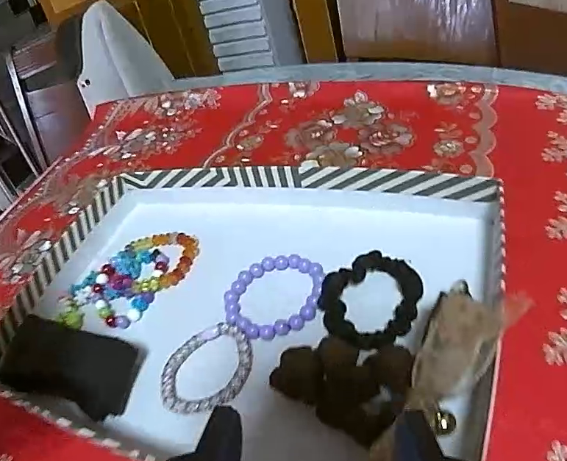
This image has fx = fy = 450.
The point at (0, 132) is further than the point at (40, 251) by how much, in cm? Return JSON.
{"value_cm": 167.9}
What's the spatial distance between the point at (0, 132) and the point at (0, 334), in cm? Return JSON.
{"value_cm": 235.7}
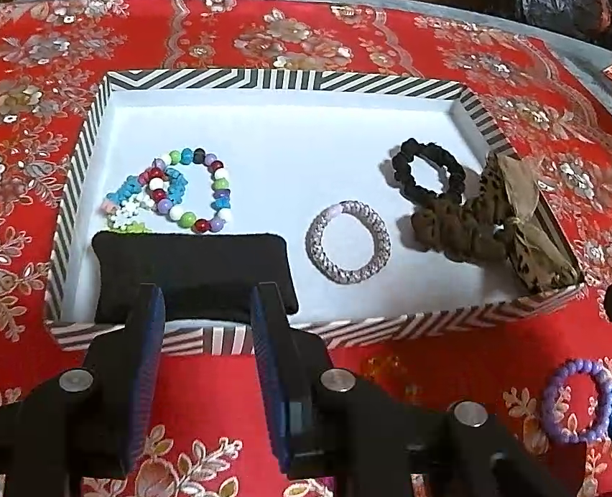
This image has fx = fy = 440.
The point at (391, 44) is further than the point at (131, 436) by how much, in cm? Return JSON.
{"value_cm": 42.6}
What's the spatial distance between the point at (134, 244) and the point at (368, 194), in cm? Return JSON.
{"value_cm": 17.5}
